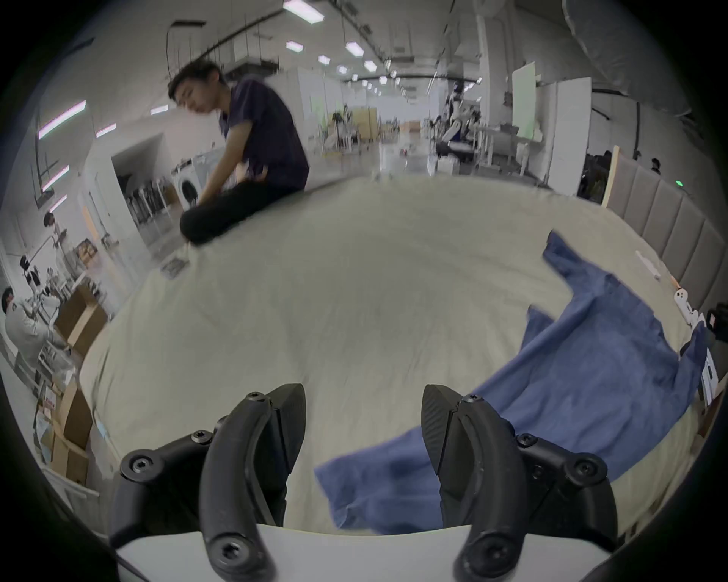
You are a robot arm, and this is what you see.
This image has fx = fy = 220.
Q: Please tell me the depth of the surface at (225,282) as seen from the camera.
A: 38.8 centimetres.
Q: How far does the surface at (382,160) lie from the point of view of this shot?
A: 356.1 centimetres.
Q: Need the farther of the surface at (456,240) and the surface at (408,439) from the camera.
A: The surface at (456,240).
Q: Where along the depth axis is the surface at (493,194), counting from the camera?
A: 63.0 centimetres.
